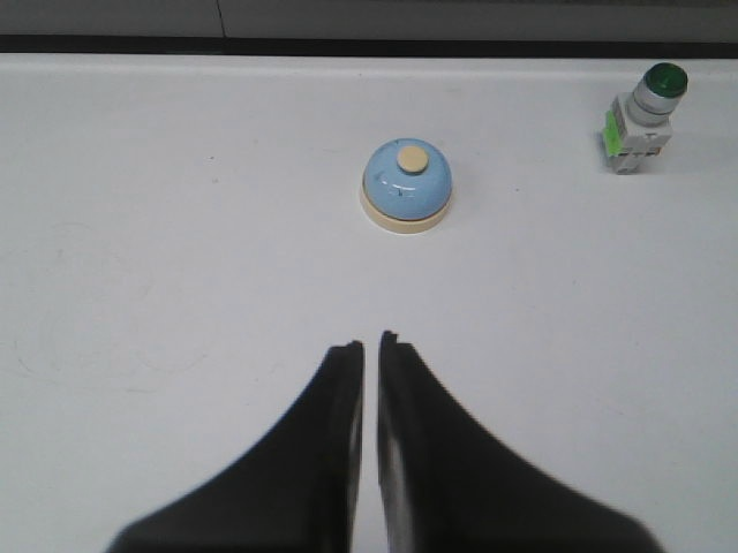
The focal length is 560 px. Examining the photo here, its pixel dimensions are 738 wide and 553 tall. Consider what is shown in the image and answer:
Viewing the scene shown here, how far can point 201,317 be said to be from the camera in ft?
1.139

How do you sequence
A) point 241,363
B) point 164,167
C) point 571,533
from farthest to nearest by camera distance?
point 164,167 → point 241,363 → point 571,533

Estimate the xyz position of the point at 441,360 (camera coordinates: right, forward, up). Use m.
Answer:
(0.043, 0.344, -0.066)

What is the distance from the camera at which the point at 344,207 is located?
38.9cm

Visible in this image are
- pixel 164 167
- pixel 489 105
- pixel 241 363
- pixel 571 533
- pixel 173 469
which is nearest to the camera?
pixel 571 533

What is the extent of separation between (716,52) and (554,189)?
0.691ft

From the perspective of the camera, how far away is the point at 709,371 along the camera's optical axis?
0.349 meters

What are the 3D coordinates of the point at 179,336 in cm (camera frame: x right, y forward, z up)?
(-11.5, 34.1, -5.2)

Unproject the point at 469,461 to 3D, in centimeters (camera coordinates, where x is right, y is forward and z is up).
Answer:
(1.3, 7.2, -2.7)

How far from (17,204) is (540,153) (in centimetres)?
36.2

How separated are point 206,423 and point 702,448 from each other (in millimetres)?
284

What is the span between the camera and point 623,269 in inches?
14.92

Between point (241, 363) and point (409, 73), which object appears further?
point (409, 73)

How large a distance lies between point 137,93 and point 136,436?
24.7 cm

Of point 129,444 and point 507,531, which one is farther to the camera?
point 129,444

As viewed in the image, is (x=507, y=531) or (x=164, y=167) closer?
(x=507, y=531)

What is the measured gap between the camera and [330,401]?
0.093 m

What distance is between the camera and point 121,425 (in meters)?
0.317

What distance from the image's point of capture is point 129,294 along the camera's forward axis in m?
0.352

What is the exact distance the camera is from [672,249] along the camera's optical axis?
388mm

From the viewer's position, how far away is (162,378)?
1.082 feet

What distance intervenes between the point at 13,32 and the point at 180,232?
216 mm

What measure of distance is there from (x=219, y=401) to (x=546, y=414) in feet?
0.621
